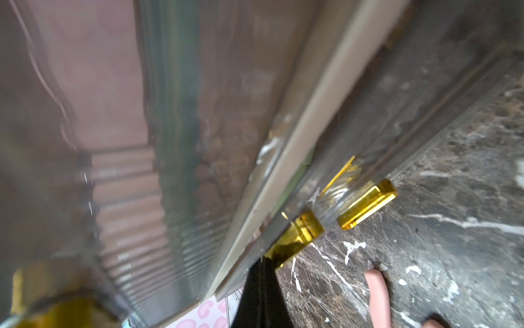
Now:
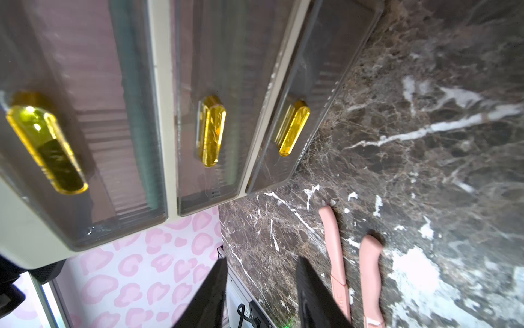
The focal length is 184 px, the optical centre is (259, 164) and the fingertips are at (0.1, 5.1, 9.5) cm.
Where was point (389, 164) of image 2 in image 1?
[477, 252]
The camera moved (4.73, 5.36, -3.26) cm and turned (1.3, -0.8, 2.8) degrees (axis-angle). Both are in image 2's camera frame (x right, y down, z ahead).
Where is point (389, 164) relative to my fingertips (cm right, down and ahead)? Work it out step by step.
In image 1: (477, 252)
Lens distortion: small
With the camera's turn undone = (477, 252) rotated by (-1.3, 0.8, -2.8) degrees = (490, 248)
Disparity in x = 490 - 389 = 101 px
Pixels from centre = 490 - 259 = 231 px
Depth = (focal length × move right - pixels from centre × move ahead) / disparity = (184 × 4.73 - 231 × (-3.26)) / 101 = (870.32 - (-753.06)) / 101 = 1623.38 / 101 = 16.1 cm
Right of the camera = (x - centre x) × depth / focal length = (389 - 259) × 16.1 / 184 = 11.4 cm
Down from the camera = (y - centre y) × depth / focal length = (164 - 164) × 16.1 / 184 = 0.0 cm
From the fingertips = (right, down, depth) - fingertips = (11.4, 0.0, 16.1) - (0.1, 5.1, 9.5) = (11.3, -5.1, 6.6) cm
If I closed now, would that point be between the fingertips? no
